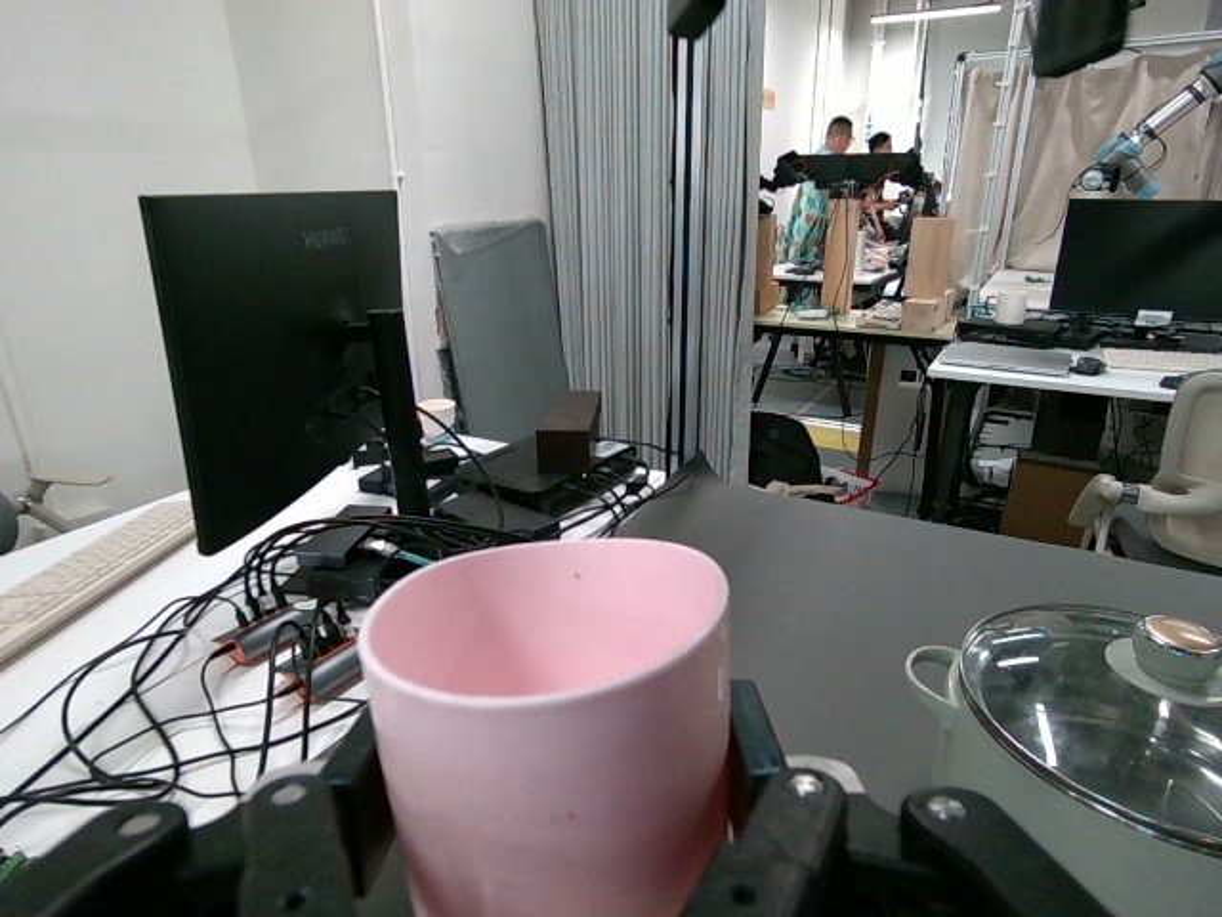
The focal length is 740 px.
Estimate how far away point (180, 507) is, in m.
1.120
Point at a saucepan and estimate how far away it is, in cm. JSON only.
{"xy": [1079, 711], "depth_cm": 45.9}
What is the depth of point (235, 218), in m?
0.681
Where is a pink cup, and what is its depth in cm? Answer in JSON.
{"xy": [531, 822], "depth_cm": 10.7}
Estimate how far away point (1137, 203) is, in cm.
210.1
